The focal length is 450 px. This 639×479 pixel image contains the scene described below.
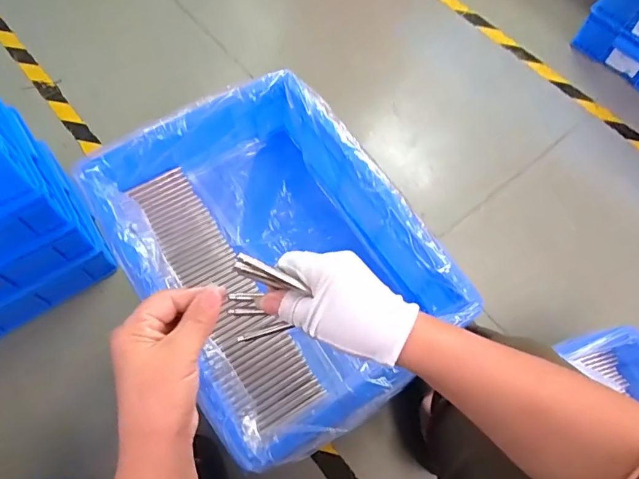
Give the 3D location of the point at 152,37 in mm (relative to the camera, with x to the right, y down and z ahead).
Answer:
(-409, -494, 1094)

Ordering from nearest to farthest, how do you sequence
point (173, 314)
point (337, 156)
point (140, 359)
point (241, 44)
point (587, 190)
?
point (140, 359) < point (173, 314) < point (337, 156) < point (587, 190) < point (241, 44)

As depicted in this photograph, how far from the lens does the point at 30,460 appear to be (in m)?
0.780

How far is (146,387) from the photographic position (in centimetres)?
29.5

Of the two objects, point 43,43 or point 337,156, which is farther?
point 43,43

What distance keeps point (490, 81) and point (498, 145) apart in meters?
0.176

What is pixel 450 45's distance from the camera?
51.10 inches

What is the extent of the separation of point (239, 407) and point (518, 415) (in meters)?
0.254

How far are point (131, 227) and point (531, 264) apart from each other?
0.884m

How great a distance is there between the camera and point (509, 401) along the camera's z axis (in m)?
0.321

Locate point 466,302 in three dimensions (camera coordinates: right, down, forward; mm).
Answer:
(159, 68, 488)

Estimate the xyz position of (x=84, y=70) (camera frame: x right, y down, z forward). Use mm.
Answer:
(-564, -405, 1065)

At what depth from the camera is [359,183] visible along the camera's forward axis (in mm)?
563

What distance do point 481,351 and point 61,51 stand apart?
116.9 cm

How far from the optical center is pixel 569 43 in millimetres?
1224

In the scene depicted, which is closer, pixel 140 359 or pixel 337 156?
pixel 140 359

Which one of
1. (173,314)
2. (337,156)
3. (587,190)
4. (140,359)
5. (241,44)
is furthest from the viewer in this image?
(241,44)

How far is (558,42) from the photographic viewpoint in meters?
1.259

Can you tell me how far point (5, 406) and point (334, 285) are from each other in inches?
31.34

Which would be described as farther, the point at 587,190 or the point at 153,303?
the point at 587,190

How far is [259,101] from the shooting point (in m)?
0.595

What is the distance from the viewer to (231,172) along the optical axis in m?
0.649

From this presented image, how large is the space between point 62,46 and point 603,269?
4.490ft
